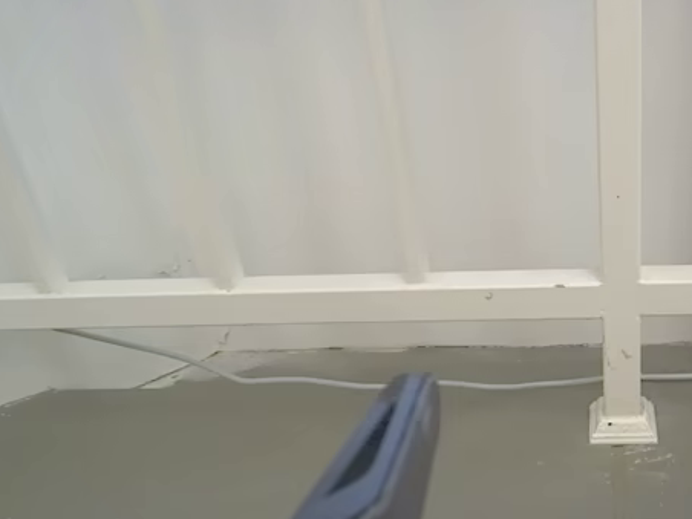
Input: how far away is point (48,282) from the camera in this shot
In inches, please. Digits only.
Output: 35
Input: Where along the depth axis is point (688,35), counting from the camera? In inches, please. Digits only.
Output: 32
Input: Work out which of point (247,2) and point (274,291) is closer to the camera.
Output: point (274,291)
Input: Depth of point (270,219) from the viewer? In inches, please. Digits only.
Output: 42
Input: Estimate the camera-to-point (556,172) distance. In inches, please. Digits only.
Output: 36
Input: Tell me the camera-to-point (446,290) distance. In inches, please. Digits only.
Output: 29
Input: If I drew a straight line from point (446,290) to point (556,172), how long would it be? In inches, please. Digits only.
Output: 11
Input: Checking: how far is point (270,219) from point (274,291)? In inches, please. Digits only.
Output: 11
